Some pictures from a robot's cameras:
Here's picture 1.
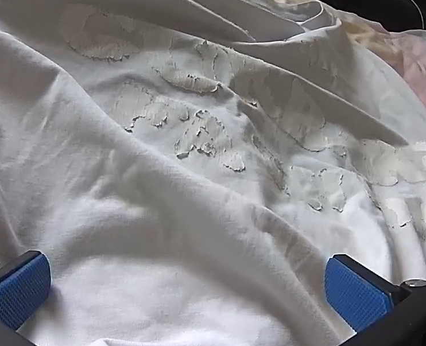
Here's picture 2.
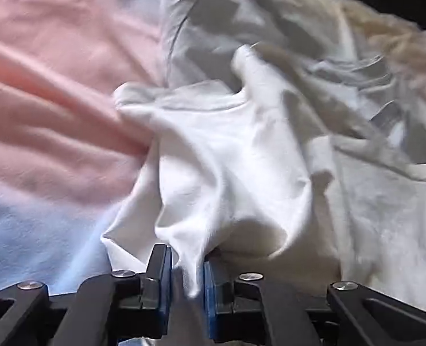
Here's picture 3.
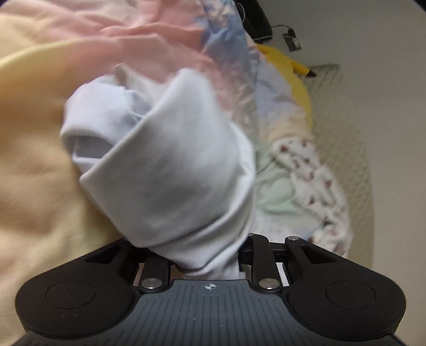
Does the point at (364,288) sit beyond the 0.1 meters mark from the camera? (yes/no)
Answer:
No.
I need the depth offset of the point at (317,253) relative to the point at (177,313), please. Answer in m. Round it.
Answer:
0.04 meters.
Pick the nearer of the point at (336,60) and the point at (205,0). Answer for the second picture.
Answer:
The point at (205,0).
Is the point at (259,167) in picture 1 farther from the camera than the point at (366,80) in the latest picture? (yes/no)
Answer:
No.
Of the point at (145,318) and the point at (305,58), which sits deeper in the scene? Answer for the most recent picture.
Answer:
The point at (305,58).
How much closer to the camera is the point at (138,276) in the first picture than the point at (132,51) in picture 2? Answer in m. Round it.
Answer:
0.17 meters.
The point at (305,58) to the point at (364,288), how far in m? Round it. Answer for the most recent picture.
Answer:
1.30 meters.
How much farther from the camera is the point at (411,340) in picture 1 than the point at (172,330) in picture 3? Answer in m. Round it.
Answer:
0.04 meters.
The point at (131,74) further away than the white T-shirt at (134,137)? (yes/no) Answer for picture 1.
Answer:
Yes.
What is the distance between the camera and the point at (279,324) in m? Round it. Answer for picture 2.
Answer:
0.08 meters.
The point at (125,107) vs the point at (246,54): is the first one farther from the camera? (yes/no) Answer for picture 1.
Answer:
No.
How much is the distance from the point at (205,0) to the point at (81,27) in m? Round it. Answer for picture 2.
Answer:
0.10 meters.
